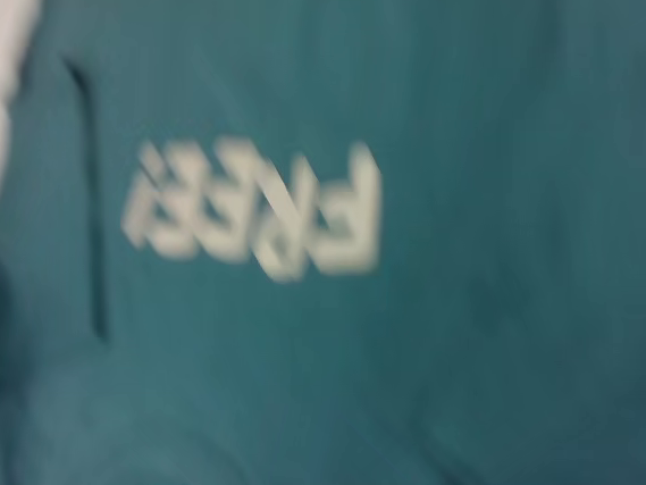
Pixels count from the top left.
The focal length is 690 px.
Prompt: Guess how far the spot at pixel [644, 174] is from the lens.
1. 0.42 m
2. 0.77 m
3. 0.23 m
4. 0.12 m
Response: 3.

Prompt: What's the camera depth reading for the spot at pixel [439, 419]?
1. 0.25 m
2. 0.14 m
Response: 1.

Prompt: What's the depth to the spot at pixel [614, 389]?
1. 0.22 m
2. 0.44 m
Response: 1.

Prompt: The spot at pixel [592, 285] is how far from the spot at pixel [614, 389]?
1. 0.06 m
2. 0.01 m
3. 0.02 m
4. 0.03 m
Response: 4.

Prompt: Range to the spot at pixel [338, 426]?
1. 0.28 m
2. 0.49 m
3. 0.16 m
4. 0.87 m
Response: 1.

